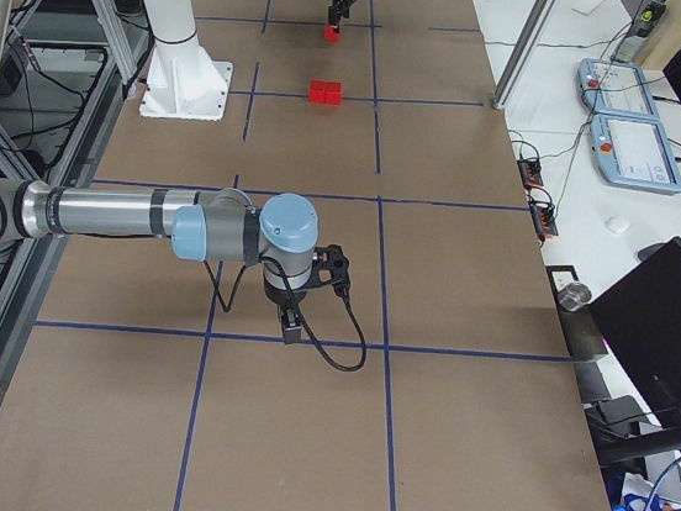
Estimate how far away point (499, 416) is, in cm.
92.8
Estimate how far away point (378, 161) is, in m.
1.321
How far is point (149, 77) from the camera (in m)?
1.468
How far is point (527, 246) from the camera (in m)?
1.156
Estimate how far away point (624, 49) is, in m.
1.693
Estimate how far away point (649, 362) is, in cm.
87.6
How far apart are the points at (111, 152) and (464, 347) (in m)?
1.076
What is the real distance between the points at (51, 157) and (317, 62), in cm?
149.7
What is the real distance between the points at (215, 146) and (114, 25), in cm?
43.5
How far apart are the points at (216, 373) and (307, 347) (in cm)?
20.4
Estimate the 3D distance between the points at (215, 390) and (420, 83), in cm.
113.5
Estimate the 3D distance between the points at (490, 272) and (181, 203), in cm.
78.3
